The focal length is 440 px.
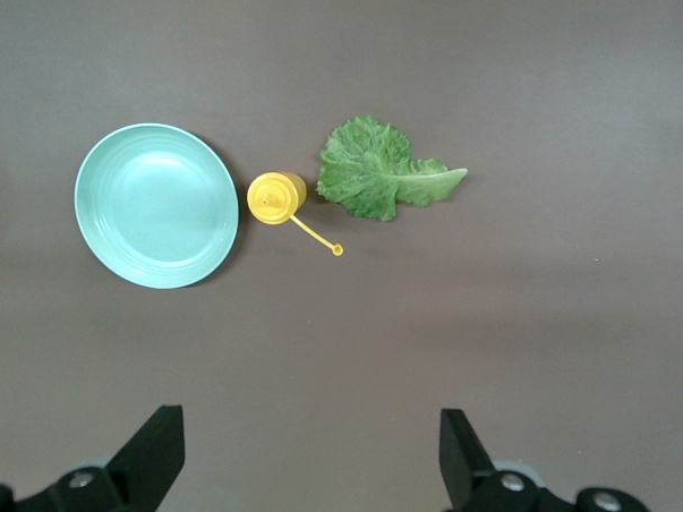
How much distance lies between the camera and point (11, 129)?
1.758 feet

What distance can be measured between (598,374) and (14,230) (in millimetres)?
796

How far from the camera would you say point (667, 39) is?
503mm

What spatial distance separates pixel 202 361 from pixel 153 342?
70mm

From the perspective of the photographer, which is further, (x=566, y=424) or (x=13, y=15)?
(x=566, y=424)

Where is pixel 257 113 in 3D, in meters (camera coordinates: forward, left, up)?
(0.528, 0.101, 0.171)

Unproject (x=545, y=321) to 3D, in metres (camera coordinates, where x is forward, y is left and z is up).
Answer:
(0.575, -0.270, -0.086)

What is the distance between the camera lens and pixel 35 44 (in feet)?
1.691

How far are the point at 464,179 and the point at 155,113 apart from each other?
0.385 meters

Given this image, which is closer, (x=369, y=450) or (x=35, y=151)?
(x=35, y=151)

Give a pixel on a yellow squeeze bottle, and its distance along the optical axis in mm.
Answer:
(279, 197), 400 mm

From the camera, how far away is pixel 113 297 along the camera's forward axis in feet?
1.897

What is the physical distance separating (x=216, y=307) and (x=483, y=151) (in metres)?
0.392

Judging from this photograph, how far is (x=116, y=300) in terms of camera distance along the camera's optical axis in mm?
579

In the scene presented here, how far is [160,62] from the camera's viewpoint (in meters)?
0.517

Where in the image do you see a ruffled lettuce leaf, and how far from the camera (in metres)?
(383, 178), 0.523 metres

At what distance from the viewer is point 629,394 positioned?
595mm

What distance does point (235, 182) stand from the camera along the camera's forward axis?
545mm

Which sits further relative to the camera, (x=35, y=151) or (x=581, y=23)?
(x=35, y=151)
